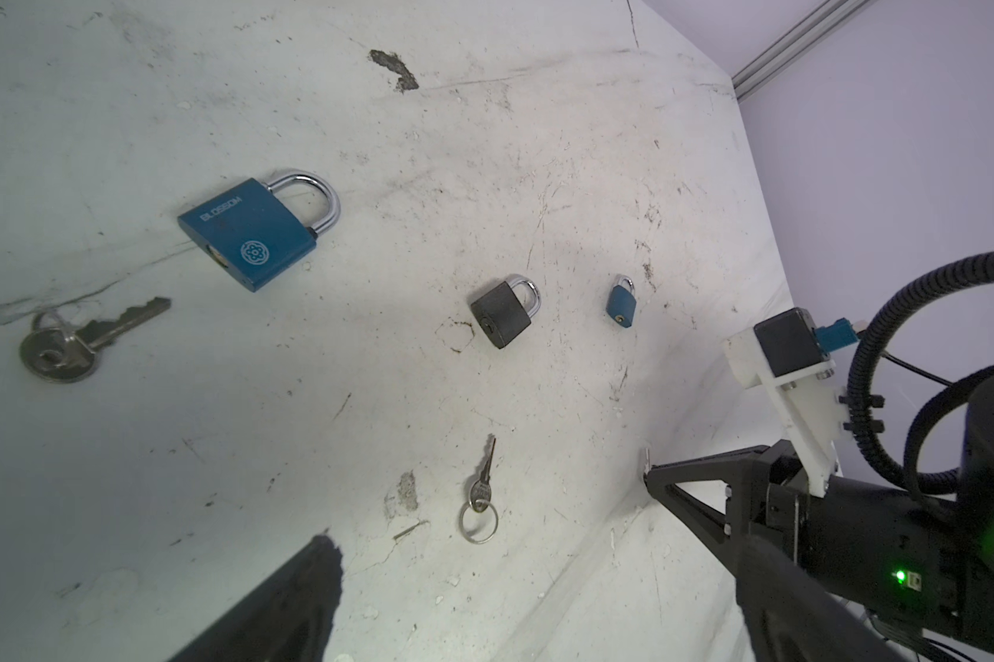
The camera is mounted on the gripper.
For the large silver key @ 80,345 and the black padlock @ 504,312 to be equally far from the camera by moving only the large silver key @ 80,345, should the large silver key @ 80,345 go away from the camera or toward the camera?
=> away from the camera
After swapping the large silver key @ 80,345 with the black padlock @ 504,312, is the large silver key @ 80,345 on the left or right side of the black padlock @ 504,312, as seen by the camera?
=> right
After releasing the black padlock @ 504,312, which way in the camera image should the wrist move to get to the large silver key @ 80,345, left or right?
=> left
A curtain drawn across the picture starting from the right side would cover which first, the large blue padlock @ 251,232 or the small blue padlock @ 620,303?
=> the small blue padlock
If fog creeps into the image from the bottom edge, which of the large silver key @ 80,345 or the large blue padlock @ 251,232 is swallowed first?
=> the large silver key
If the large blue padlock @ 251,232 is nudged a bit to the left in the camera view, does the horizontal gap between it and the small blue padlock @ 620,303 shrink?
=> no
